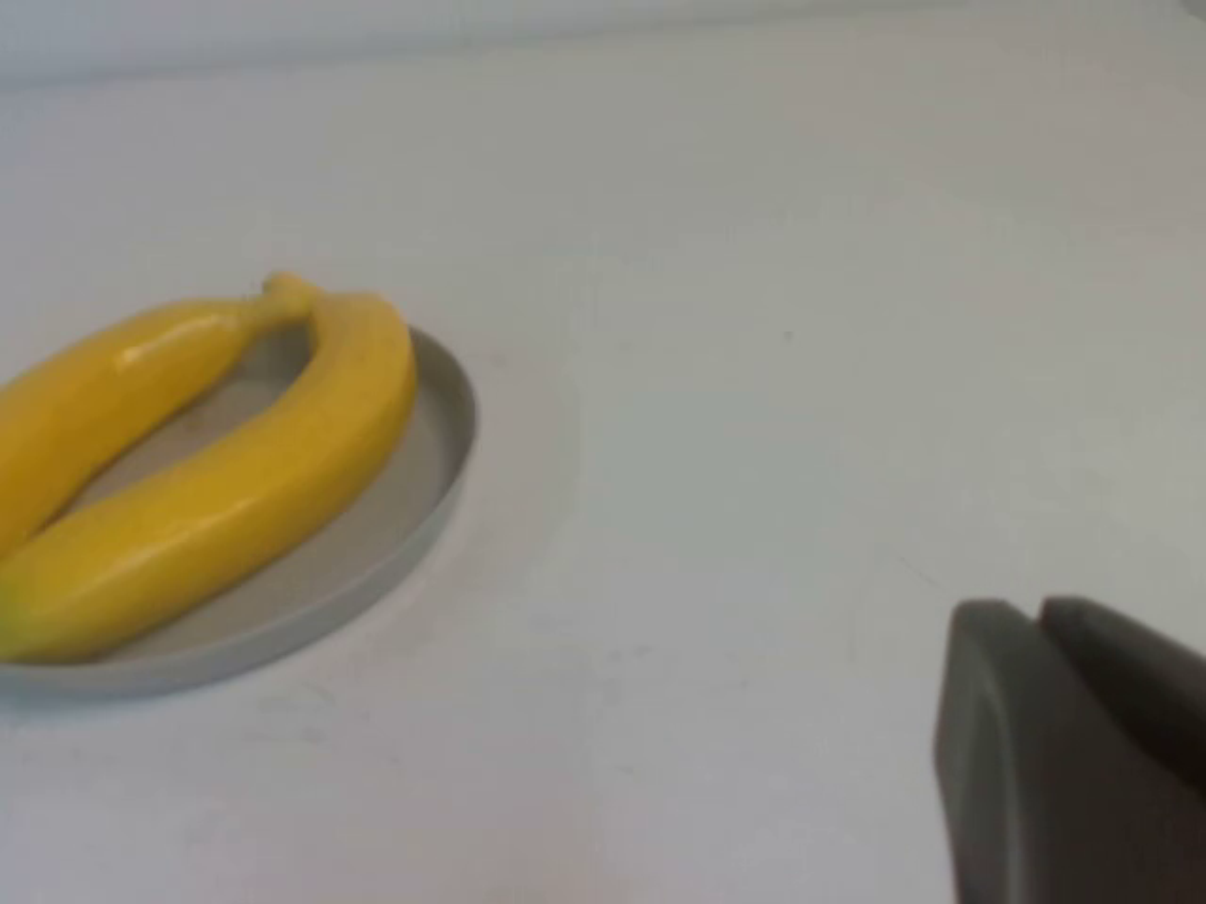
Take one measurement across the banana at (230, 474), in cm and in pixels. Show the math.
True span ≈ 16.2 cm
Edges: (49, 662), (392, 307)
Apparent span = √((392 - 49)² + (662 - 307)²) = 494 px
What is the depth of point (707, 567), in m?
0.34
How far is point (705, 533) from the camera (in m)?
0.35
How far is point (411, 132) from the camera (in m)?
0.61
